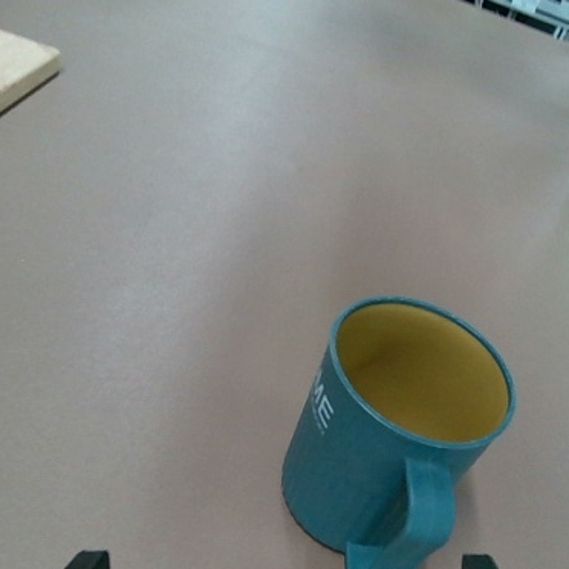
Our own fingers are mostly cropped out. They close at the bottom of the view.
**What is the lateral distance, with direction, from the gripper tips to the dark teal cup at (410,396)? Use centimetres. No need to be exact. Answer in JSON. Count right as positive.**
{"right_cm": 5}

**remaining fingertip advance to the dark teal cup? Use centimetres. No need to be exact. Answer in JSON.**
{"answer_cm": 12}

**In its own camera frame, must the tool tip rise or drop to point straight at the dark teal cup? Answer in JSON.**
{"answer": "up"}

